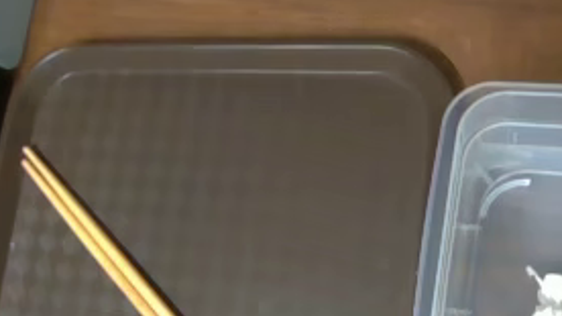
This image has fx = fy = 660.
> Compare the depth of the surface at (149, 102) and the surface at (428, 184). Which is farther? Reply in plain English.
Seen from the camera, of the surface at (149, 102) and the surface at (428, 184) the further one is the surface at (149, 102).
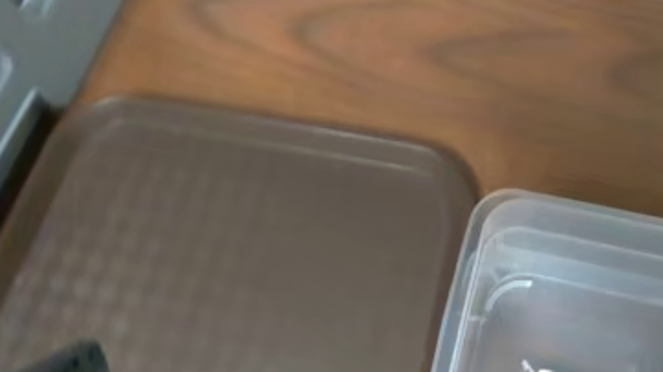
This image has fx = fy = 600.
> Compare the depth of the surface at (506, 257) and the surface at (54, 363). Which is farther? Reply in plain English.
Seen from the camera, of the surface at (506, 257) and the surface at (54, 363) the further one is the surface at (506, 257).
